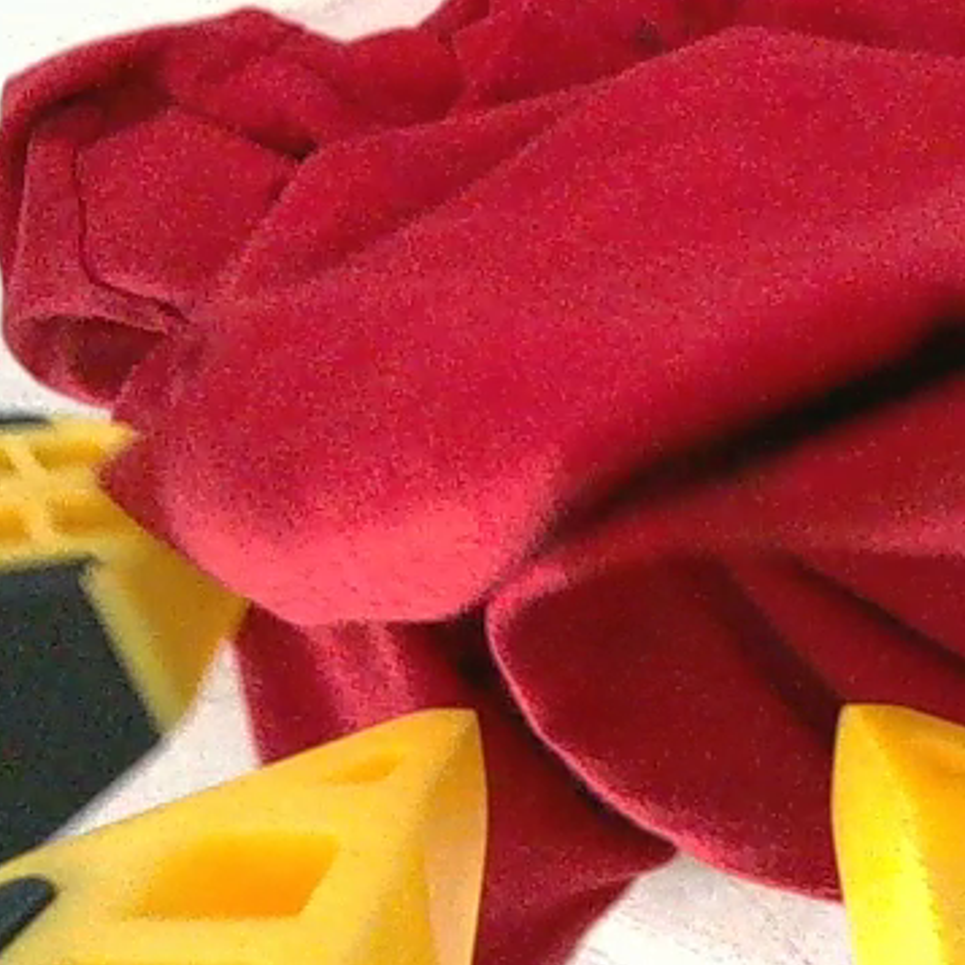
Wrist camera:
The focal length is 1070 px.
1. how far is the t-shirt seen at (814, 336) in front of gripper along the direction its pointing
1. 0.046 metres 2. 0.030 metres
2
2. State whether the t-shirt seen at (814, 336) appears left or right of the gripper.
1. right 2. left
1
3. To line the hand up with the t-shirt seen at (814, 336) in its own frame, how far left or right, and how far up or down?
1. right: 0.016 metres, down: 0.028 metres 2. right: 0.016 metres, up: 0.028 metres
2
